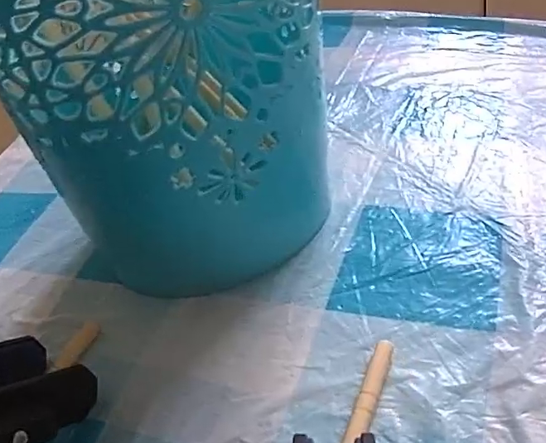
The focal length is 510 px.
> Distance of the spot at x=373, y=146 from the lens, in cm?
approx. 23.2 cm
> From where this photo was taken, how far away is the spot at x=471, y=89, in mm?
approx. 261 mm
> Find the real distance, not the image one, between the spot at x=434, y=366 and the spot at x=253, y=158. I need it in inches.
approx. 3.2 in
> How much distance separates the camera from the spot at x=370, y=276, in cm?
approx. 17.0 cm
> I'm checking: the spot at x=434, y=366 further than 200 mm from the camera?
no
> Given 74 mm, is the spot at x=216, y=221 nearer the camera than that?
no
